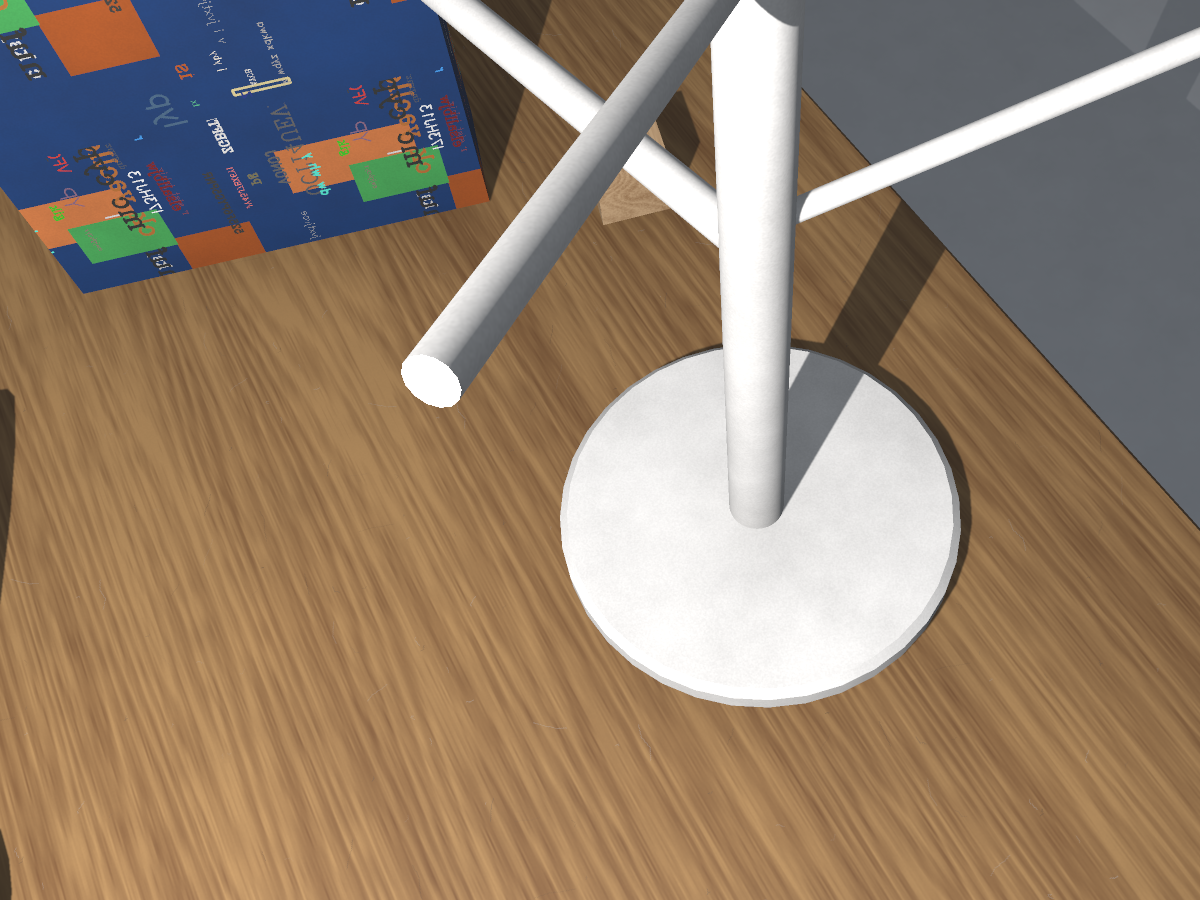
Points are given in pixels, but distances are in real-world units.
Pixel (x=454, y=109) and pixel (x=716, y=615) are 23 cm apart.
Relative to the camera, pixel (x=846, y=489) sits at a depth of 45 cm.
Seen from the camera, pixel (x=586, y=583) lies at a depth of 45 cm.
Seen from the camera, pixel (x=22, y=498) lies at a depth of 51 cm.
From the viewpoint, pixel (x=829, y=146) is farther than pixel (x=632, y=470) by approximately 9 cm.
